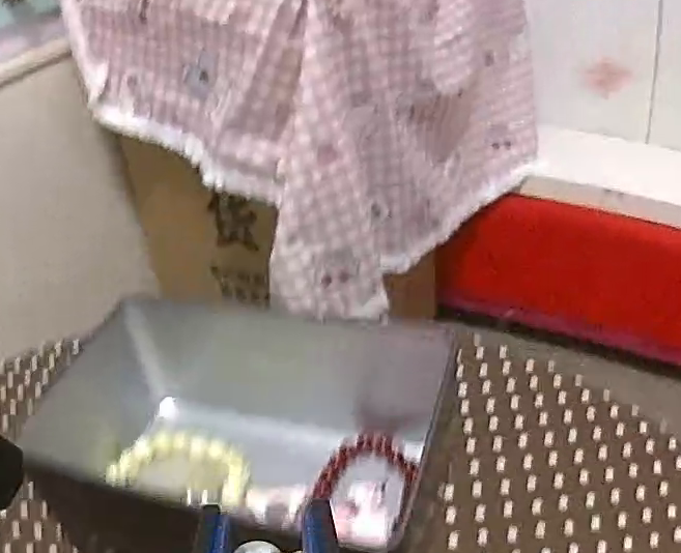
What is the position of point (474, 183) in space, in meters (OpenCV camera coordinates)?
(0.253, -0.178, 1.187)

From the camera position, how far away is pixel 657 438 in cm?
26.4

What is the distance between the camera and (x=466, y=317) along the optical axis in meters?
1.479

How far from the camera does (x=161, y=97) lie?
929mm

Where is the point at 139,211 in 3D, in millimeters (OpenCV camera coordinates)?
(-371, -127, 1155)

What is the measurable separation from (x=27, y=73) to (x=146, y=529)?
0.906 metres

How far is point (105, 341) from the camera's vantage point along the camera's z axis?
10.04 inches

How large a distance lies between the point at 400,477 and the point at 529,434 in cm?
6.4

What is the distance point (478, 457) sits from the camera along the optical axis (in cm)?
26.9

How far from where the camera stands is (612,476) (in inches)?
9.91

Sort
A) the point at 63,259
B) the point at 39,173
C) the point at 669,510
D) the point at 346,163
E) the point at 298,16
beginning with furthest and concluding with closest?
the point at 63,259 > the point at 39,173 > the point at 346,163 > the point at 298,16 > the point at 669,510

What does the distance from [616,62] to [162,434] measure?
1.370m

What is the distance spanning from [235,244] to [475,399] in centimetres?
82.5

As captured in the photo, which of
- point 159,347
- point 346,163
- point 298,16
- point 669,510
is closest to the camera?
point 669,510

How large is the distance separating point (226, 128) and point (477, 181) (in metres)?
0.530

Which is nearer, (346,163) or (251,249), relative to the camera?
(346,163)

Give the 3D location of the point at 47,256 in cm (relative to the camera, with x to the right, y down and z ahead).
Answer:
(-48.3, -4.4, 98.9)

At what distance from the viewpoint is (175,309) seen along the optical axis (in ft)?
0.866

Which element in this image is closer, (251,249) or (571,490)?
(571,490)

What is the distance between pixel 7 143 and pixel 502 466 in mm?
888

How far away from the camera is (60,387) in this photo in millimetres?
228

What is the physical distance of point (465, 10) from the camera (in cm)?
106.8

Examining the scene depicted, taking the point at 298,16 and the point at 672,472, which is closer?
the point at 672,472
